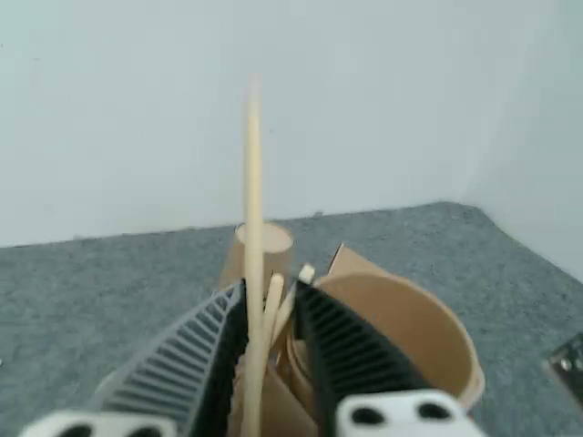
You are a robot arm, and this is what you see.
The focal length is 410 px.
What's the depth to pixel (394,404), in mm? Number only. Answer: 74
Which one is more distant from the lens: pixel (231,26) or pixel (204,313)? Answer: pixel (231,26)
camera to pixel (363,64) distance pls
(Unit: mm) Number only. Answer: 517
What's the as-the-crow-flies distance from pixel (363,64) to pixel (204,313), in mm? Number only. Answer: 478
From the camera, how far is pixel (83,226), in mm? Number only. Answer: 480
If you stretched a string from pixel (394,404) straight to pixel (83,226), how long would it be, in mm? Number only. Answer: 477
